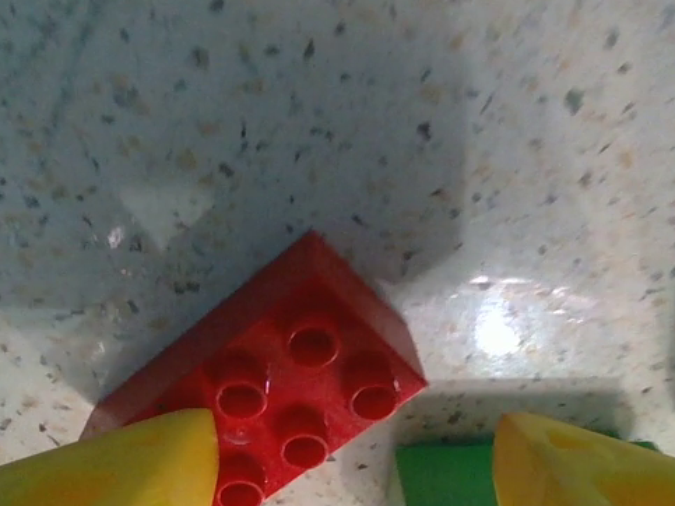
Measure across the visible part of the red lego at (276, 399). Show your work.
True size: about 3.6 cm
Edge pixels: (206, 314), (326, 459)
Size in the image = sqrt((326 - 206)^2 + (459 - 314)^2) = 188 px
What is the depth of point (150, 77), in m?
0.091
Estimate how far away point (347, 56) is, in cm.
9.3
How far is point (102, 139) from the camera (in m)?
0.095
